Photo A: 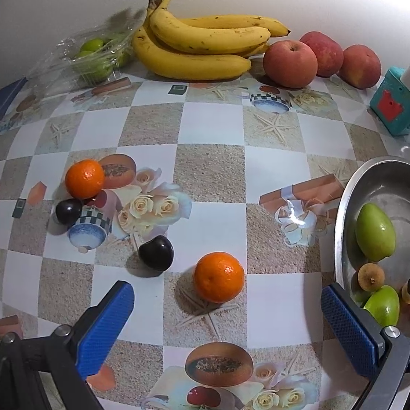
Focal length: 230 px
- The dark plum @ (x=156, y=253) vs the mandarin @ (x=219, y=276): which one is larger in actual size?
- The mandarin.
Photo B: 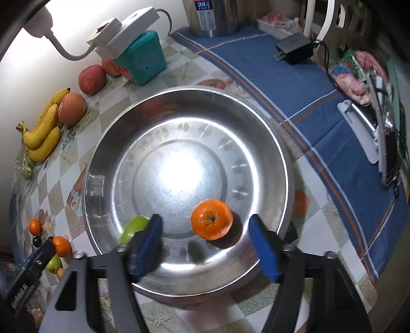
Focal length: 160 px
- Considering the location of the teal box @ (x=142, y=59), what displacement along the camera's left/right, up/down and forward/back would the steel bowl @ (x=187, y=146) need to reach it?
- 3 inches to the left, then 6 inches up, then 0 inches forward.
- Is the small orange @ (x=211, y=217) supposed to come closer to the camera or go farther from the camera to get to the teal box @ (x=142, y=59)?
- Farther.
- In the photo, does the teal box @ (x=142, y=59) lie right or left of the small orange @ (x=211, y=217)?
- Left.
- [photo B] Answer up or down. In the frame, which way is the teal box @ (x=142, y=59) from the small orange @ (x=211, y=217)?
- Up.
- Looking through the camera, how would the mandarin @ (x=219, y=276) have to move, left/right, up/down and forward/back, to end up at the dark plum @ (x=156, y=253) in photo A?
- 2 inches to the left, then 1 inch up, then 1 inch forward.
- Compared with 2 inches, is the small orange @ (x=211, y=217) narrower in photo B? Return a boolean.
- True
